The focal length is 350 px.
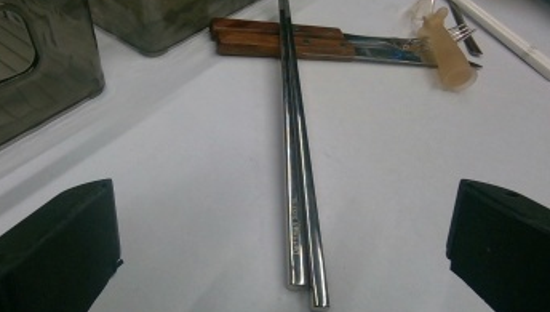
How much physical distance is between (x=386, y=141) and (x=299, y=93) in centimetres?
5.8

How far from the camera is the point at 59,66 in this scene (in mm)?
162

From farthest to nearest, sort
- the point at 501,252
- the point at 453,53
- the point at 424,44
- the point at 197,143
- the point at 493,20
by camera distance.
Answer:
the point at 493,20 > the point at 424,44 > the point at 453,53 > the point at 197,143 > the point at 501,252

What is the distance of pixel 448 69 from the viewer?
0.252 metres

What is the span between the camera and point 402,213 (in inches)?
6.92

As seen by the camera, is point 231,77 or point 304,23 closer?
point 231,77

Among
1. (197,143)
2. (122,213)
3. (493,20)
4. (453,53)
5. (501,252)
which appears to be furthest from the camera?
(493,20)

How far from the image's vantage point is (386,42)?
0.278m

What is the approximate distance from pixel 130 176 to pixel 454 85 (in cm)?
22.1

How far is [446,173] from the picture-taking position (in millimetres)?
200

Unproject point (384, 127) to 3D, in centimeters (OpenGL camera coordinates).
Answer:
(6.6, 1.7, -21.7)

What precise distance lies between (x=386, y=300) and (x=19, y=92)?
185mm

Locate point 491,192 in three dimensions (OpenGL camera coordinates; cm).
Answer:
(4.9, -0.8, -8.1)

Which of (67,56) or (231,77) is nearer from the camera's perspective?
(67,56)

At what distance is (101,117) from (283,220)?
0.112 metres

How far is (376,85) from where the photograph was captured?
0.805 feet

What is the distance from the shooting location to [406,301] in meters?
0.146

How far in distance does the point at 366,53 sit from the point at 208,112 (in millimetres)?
131

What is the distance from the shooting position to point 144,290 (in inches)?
5.06

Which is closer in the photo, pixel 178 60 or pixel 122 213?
pixel 122 213

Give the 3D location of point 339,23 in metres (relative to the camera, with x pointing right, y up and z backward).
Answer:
(0.053, 0.110, -0.296)

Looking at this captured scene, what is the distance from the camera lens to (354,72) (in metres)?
0.250

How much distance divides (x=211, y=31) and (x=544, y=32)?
319 mm
